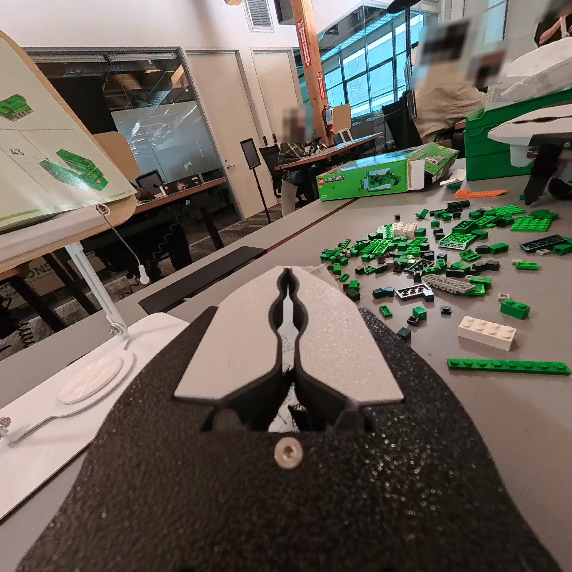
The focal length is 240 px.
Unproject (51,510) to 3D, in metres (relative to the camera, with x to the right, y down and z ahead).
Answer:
(-0.162, 0.156, 0.166)

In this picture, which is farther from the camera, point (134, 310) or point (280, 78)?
point (280, 78)

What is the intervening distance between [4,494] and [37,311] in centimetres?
184.3

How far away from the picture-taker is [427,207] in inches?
18.52

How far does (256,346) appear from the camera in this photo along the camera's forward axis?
79mm

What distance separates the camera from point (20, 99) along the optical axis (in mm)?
243

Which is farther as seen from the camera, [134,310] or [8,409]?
[134,310]

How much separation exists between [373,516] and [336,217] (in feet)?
1.933

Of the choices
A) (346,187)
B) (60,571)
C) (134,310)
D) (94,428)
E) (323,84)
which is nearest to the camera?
(60,571)

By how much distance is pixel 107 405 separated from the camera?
0.768 ft

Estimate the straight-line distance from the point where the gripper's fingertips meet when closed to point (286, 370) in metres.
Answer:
0.111

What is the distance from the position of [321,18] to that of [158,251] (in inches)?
199.82

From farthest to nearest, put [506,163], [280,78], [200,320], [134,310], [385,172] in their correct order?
[280,78] → [385,172] → [506,163] → [134,310] → [200,320]

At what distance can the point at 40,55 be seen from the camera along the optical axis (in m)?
2.489

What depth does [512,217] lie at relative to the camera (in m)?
0.329

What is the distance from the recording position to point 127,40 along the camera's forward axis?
9.428 feet

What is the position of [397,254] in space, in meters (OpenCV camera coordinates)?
(0.157, -0.044, 0.338)

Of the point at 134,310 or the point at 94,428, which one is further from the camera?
the point at 134,310

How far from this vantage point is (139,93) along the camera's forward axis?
3.101 m

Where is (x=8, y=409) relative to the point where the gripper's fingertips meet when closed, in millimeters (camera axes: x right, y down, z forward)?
(-314, 149, 127)

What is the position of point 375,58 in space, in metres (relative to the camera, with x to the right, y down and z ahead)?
(1.816, -4.624, 4.885)

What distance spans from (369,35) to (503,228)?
6582mm

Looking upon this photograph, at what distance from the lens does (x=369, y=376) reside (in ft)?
0.228

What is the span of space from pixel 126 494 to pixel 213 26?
519.1cm

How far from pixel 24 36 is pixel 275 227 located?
3.822 m

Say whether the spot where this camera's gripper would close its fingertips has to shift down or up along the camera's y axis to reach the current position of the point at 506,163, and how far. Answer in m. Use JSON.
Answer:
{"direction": "up", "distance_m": 0.237}

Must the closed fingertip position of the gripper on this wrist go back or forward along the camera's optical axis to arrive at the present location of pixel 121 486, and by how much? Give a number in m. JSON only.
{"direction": "back", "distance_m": 0.099}
